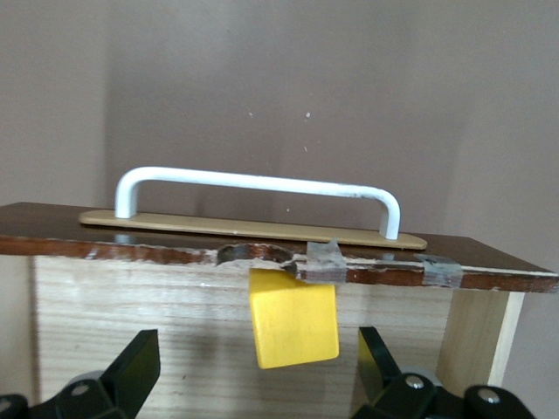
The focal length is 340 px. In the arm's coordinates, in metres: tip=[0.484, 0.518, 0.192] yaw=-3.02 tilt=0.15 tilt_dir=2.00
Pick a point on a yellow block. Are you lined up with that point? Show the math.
Yellow block: pixel (293, 312)
Spot straight below the gripper: (259, 307)
Gap right in the image ≈ 0.019 m
Gap up in the image ≈ -0.004 m
Image right, in the arm's axes = (cos(yaw), sin(yaw)) = (cos(-3.02), sin(-3.02)) = (-0.993, -0.121)
Image up, in the arm's axes = (-sin(yaw), cos(yaw)) = (0.121, -0.993)
Move = gap right · image right + gap up · image up = 0.019 · (-0.993, -0.121) + (-0.004) · (0.121, -0.993) = (-0.019, 0.002) m
New position = tip + move = (0.484, 0.518) + (-0.019, 0.002) = (0.465, 0.520) m
Length of the move = √((-0.019)² + 0.002²) = 0.019 m
Lined up (within 0.02 m)? 0.019 < 0.02, so yes
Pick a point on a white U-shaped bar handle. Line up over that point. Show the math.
White U-shaped bar handle: pixel (128, 183)
Spot straight below the gripper: (259, 307)
Gap right in the image ≈ -0.071 m
Gap up in the image ≈ 0.067 m
Image right, in the arm's axes = (cos(yaw), sin(yaw)) = (cos(-3.02), sin(-3.02)) = (-0.993, -0.121)
Image up, in the arm's axes = (-sin(yaw), cos(yaw)) = (0.121, -0.993)
Move = gap right · image right + gap up · image up = -0.071 · (-0.993, -0.121) + 0.067 · (0.121, -0.993) = (0.079, -0.058) m
New position = tip + move = (0.484, 0.518) + (0.079, -0.058) = (0.563, 0.460) m
Length of the move = √(0.079² + (-0.058)²) = 0.098 m
Lined up already (within 0.02 m)? 0.098 ≥ 0.02, so no
